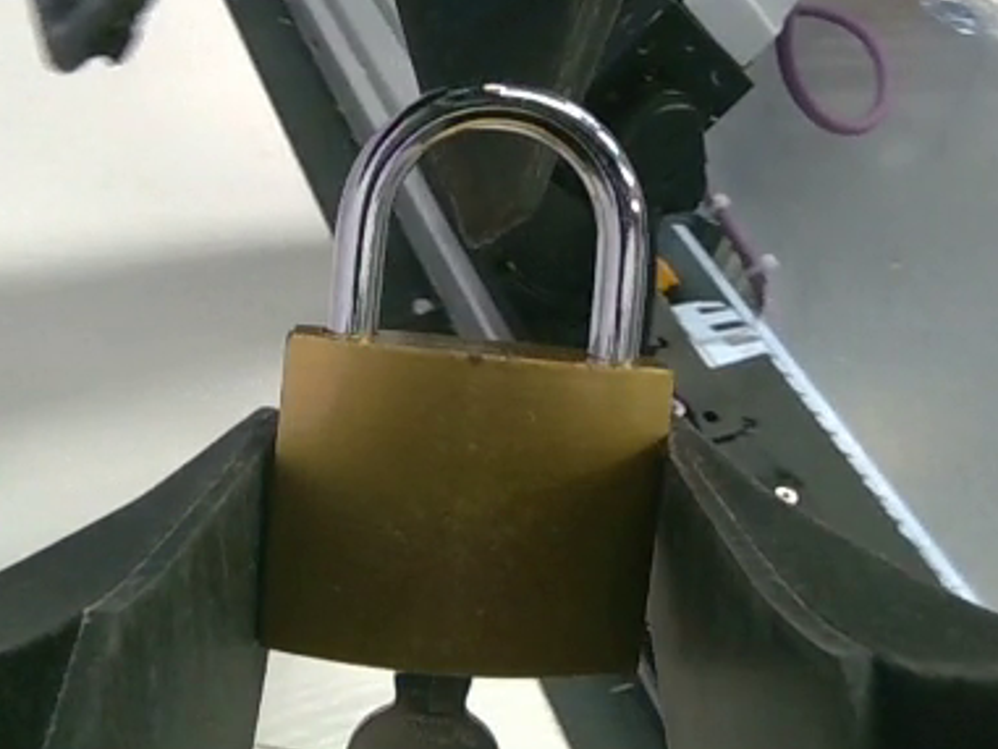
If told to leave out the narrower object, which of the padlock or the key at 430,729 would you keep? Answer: the padlock
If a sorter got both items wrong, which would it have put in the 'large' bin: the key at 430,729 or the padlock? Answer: the key
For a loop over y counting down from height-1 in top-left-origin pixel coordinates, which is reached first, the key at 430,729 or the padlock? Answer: the key
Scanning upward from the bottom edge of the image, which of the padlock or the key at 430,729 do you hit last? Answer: the padlock
